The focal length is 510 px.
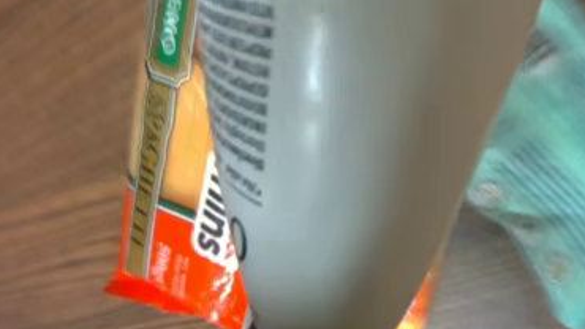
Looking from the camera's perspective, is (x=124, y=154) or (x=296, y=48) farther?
(x=124, y=154)

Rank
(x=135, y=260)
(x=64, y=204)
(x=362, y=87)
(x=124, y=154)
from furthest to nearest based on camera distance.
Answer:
(x=64, y=204), (x=124, y=154), (x=135, y=260), (x=362, y=87)

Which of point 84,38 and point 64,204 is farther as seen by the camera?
point 64,204

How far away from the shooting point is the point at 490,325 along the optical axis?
9.29 inches

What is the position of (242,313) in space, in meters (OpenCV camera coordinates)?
(-0.021, 0.062, 0.218)

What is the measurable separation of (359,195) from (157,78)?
15.8 cm

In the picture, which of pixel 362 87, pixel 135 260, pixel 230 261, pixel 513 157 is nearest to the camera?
pixel 362 87

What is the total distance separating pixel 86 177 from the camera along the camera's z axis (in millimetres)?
273

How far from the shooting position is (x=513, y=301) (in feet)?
0.75

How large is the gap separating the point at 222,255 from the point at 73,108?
0.377ft

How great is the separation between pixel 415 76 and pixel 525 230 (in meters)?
0.16

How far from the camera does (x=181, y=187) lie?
0.21m

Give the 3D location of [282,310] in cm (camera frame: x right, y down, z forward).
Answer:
(-0.1, 1.9, 6.8)

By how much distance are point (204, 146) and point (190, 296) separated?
6.7cm

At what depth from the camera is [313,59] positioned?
63 millimetres

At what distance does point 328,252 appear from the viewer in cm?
6.6

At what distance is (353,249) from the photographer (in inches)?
2.59

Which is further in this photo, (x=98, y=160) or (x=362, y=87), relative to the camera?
(x=98, y=160)

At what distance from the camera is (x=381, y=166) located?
2.54 inches

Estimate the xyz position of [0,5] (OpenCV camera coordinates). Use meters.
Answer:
(-0.143, -0.078, 0.255)

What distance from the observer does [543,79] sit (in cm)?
17.7

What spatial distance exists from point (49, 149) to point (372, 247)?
0.818 ft

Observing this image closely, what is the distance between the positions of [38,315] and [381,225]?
1.013 ft
